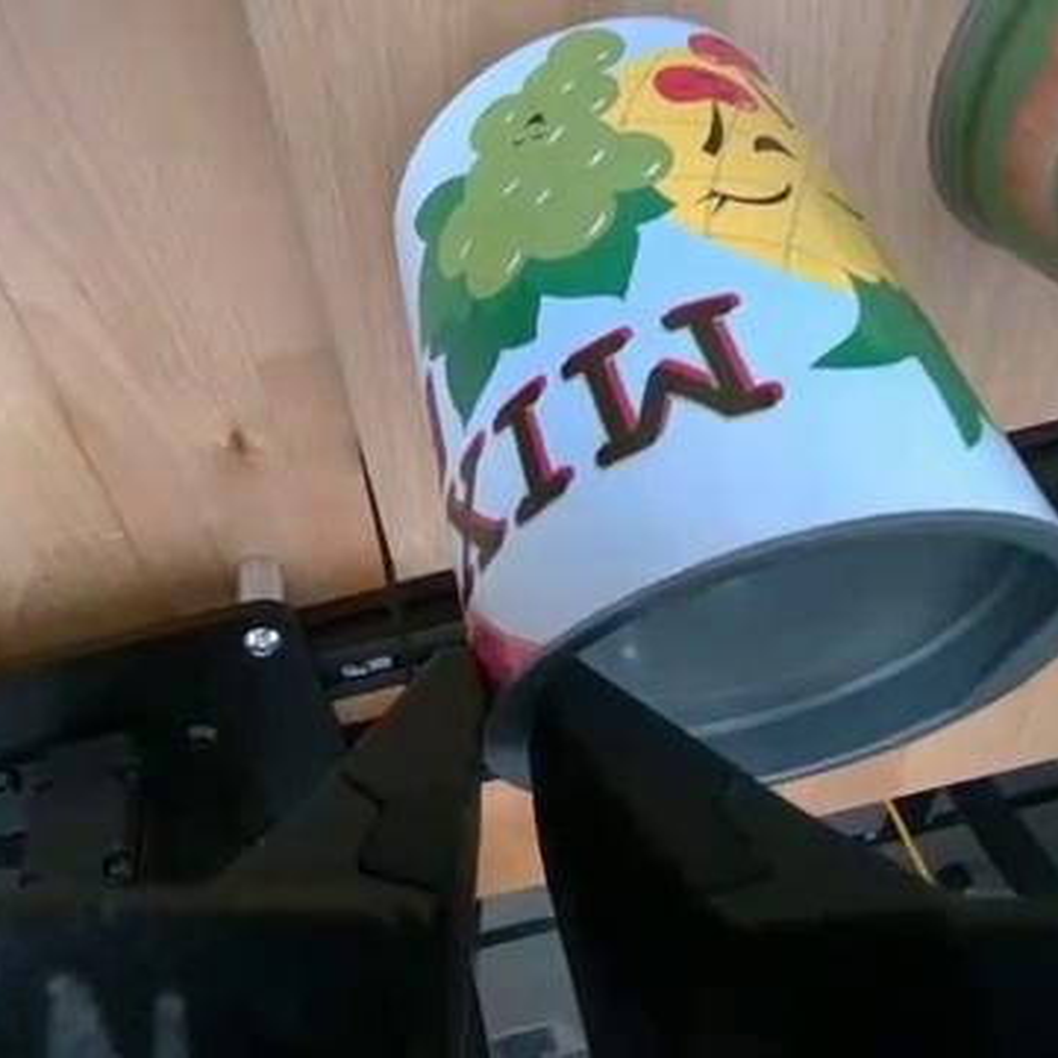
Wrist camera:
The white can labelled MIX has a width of 0.06 m.
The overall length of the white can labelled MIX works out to 0.11 m.
